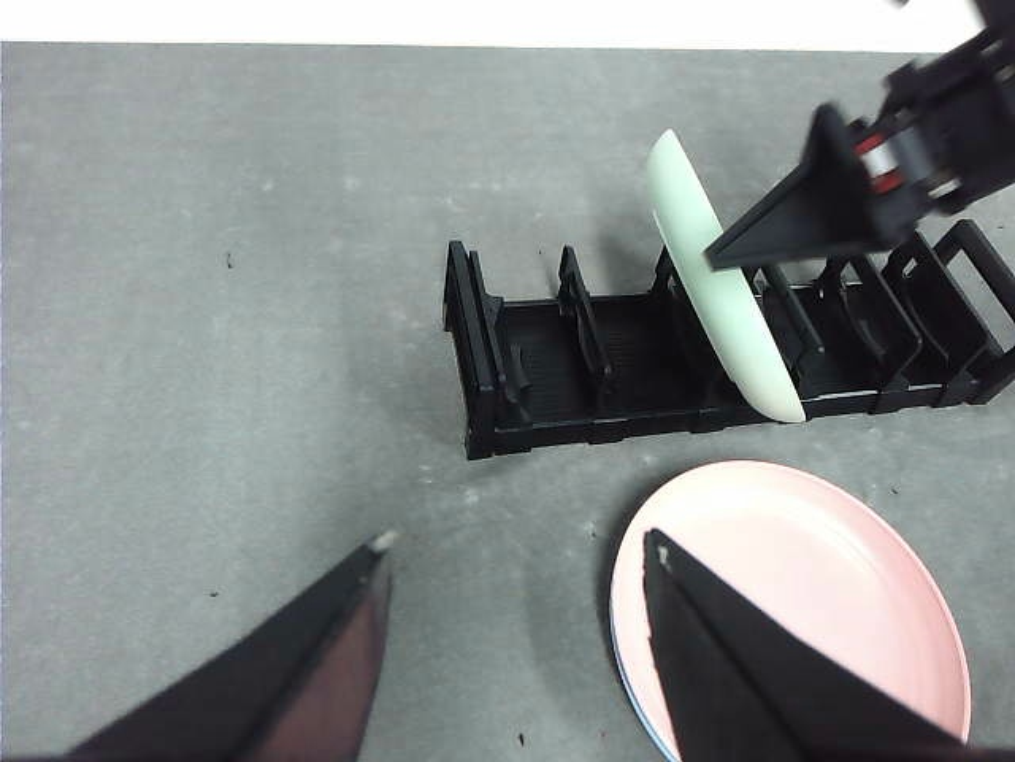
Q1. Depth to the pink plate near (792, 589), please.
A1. Roughly 0.435m.

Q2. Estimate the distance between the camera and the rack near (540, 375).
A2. Roughly 0.494m.

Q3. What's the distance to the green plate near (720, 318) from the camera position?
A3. Roughly 0.376m.

